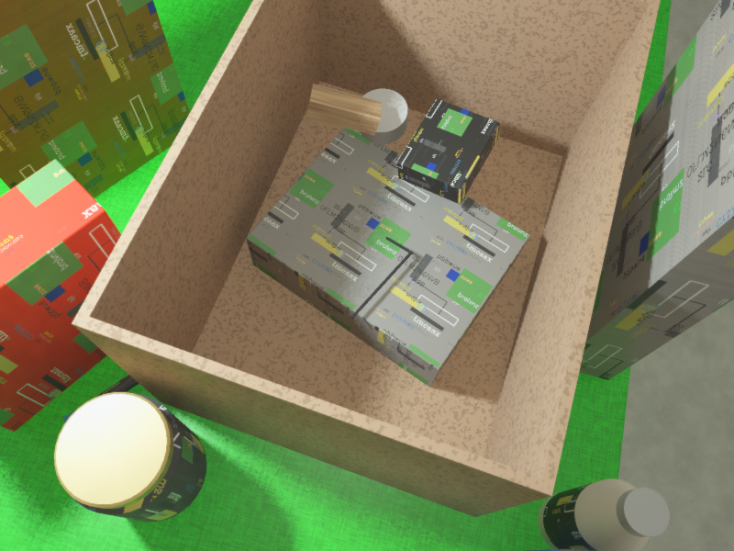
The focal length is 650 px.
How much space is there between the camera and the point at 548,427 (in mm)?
397

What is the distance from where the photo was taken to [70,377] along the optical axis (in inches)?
23.17

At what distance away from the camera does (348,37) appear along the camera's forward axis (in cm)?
66.8

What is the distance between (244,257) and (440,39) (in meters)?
0.286

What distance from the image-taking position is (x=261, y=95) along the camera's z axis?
1.866 feet

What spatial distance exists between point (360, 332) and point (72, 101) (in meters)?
0.324

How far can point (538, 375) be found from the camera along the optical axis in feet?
1.554

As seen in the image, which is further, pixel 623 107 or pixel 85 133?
pixel 85 133

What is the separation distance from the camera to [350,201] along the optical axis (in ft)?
2.017

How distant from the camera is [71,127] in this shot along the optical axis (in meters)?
0.585

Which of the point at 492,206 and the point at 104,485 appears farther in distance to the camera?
the point at 492,206

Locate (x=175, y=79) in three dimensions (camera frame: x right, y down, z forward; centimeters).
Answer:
(-18.6, -19.1, 63.7)

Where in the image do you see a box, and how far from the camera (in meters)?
(448, 151), 0.600 meters

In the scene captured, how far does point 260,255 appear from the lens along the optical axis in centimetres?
61.2

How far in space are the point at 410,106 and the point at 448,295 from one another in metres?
0.257

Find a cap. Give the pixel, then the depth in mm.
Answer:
(389, 117), 625 mm

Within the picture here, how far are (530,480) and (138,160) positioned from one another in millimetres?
514

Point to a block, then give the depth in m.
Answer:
(343, 109), 0.588 m

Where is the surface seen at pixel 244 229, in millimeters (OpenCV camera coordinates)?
(-122, -46, 649)

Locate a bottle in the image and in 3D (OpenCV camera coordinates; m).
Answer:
[603,517], at (0.163, 0.167, 0.452)
